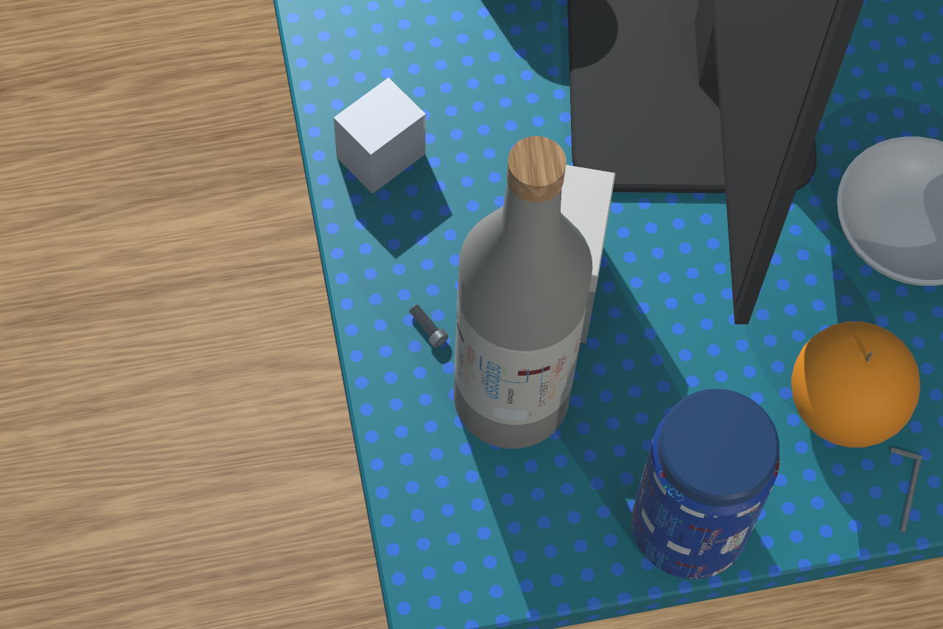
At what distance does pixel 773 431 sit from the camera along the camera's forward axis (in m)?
1.096

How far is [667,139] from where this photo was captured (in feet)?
4.372

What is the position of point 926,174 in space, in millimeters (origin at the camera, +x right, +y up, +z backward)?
(315, 97, -1325)

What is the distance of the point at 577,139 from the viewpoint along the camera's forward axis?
1.331 meters

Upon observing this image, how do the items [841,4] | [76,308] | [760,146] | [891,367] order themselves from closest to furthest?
1. [841,4]
2. [760,146]
3. [891,367]
4. [76,308]

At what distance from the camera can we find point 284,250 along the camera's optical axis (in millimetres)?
2230

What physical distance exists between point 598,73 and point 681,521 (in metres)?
0.378

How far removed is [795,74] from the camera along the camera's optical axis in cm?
94.4

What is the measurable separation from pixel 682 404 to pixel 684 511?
62 mm

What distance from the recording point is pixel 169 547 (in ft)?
6.787

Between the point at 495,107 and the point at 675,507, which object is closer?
the point at 675,507

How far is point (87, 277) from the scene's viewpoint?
2.209 meters

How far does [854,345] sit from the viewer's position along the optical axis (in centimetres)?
119.7

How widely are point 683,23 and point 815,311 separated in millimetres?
238

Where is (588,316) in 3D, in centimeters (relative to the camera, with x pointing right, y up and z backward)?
(7.5, -0.1, -123.6)

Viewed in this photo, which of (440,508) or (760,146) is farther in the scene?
(440,508)

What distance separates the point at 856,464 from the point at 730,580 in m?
0.117
